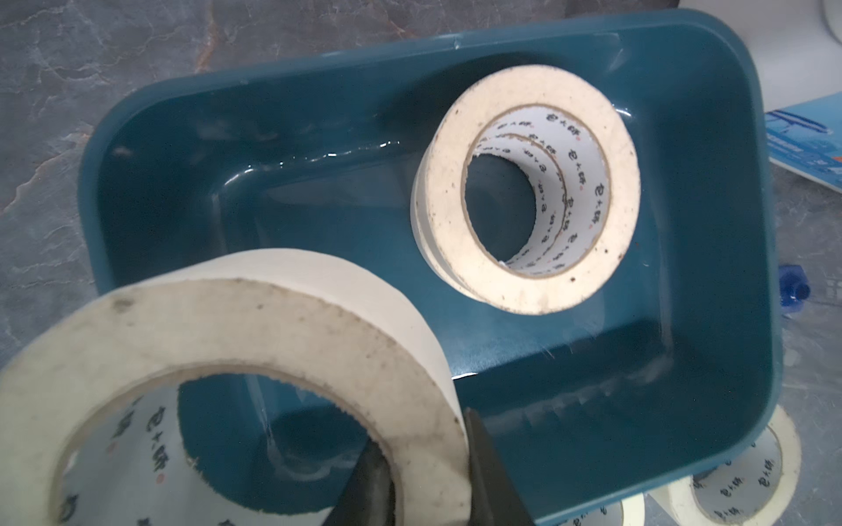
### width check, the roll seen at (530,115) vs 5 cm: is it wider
Yes.

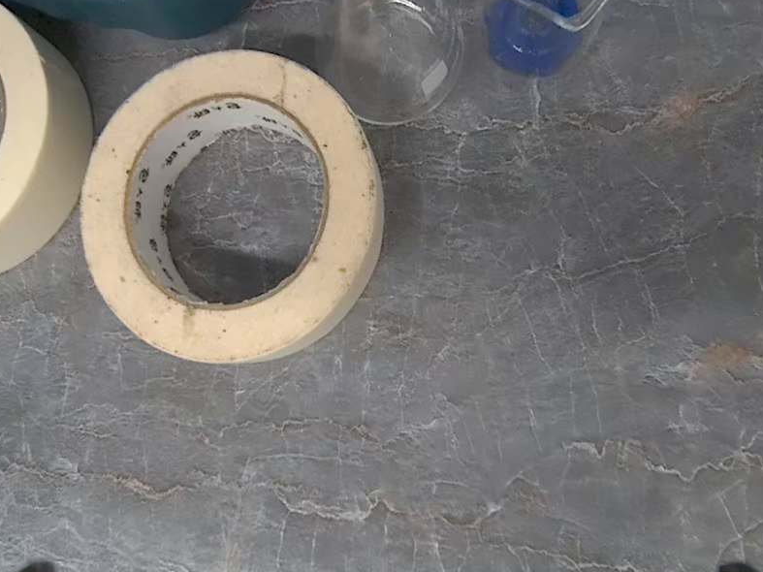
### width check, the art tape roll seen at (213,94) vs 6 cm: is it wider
Yes.

